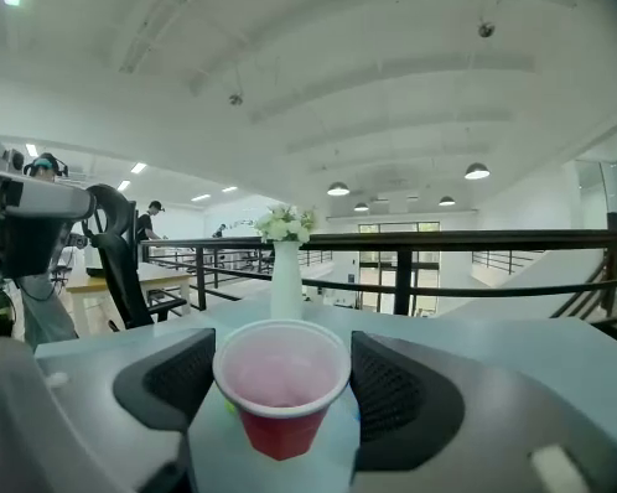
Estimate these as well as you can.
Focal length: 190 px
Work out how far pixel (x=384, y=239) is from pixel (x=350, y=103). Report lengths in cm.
356.8
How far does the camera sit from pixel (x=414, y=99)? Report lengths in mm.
2748
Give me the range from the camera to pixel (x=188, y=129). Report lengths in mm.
2536
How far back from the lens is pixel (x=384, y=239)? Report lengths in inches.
29.4
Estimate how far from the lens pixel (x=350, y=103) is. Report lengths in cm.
303.7
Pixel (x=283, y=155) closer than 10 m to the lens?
Yes.
